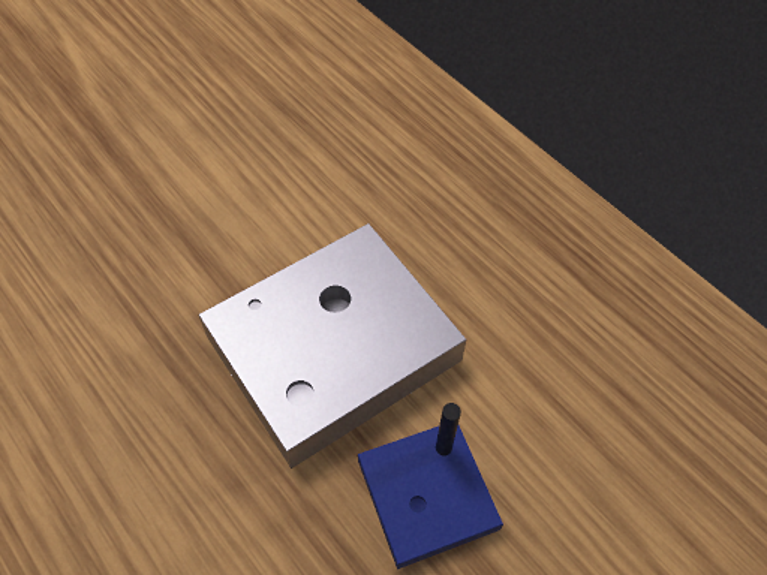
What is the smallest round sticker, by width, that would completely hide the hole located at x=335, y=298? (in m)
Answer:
0.021
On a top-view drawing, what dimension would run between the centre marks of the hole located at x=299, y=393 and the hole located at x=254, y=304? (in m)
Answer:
0.071
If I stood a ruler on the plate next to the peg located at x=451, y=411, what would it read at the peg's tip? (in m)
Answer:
0.056
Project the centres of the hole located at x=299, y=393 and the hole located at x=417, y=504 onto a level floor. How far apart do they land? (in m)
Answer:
0.095
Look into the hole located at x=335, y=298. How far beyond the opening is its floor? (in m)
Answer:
0.017
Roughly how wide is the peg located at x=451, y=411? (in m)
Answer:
0.010
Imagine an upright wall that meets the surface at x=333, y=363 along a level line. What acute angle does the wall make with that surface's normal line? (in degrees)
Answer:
0
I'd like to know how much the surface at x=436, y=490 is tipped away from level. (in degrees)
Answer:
0
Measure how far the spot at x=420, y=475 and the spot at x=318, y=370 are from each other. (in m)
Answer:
0.089
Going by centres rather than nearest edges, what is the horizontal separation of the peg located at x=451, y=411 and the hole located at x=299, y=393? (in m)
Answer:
0.093
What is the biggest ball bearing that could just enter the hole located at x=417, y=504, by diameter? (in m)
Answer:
0.010
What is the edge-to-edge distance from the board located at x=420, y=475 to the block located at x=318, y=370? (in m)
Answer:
0.019
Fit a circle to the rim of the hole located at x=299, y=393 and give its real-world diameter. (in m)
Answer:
0.017
